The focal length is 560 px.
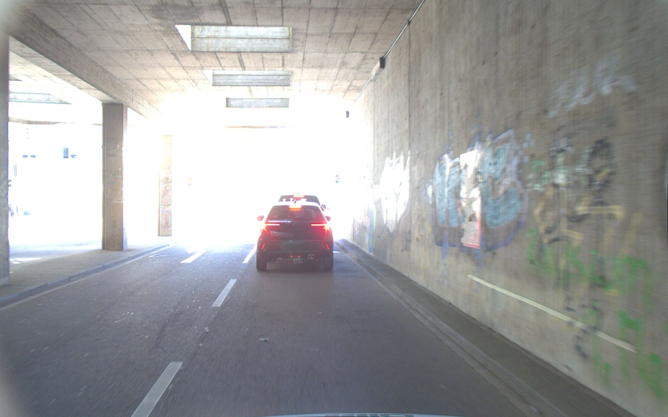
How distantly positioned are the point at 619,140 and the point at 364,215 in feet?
44.6

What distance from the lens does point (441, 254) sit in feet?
29.4

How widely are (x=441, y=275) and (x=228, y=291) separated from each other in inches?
145

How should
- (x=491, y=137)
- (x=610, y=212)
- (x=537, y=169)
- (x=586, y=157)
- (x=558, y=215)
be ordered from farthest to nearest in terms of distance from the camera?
1. (x=491, y=137)
2. (x=537, y=169)
3. (x=558, y=215)
4. (x=586, y=157)
5. (x=610, y=212)

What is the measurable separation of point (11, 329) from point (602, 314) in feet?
21.1

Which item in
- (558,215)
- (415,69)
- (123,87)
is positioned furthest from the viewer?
(123,87)

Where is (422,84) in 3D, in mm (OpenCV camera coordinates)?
(1514, -2111, 10275)

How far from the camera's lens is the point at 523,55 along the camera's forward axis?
5882 mm

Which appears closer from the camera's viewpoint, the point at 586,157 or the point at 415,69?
the point at 586,157

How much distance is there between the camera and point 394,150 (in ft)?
42.1

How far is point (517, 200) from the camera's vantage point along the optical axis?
5.98m

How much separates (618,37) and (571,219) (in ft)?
4.87

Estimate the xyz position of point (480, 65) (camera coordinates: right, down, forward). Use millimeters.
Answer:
(1805, -1704, 7187)

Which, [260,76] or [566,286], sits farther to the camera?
[260,76]

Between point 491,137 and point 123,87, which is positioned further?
point 123,87

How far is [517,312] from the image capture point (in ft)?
19.8

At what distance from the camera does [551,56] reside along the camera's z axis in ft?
17.1

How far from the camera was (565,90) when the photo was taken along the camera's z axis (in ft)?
16.3

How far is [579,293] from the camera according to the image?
4.72 m

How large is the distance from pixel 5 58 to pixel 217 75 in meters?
7.85

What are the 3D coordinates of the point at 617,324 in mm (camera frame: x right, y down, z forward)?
(2074, 852, 4191)

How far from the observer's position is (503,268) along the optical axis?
636 centimetres

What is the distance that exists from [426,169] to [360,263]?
214 inches
